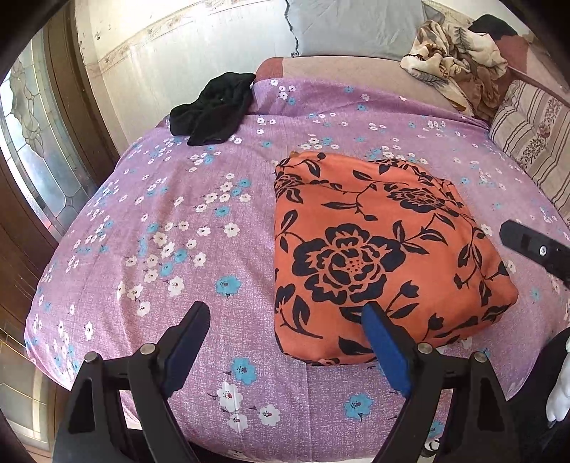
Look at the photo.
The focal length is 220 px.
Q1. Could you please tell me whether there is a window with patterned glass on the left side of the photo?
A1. Yes, there is a window with patterned glass on the left side.

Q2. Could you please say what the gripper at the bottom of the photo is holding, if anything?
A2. The gripper does not appear to be holding anything.

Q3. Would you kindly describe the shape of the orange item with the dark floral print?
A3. It is roughly rectangular, with soft, uneven edges.

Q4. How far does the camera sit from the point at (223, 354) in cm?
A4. The point at (223, 354) sits about 17.1 cm away.

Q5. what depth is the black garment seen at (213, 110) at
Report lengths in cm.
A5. Estimated at 51.1 cm.

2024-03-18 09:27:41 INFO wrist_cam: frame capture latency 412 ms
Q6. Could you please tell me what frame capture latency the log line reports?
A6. 412 ms

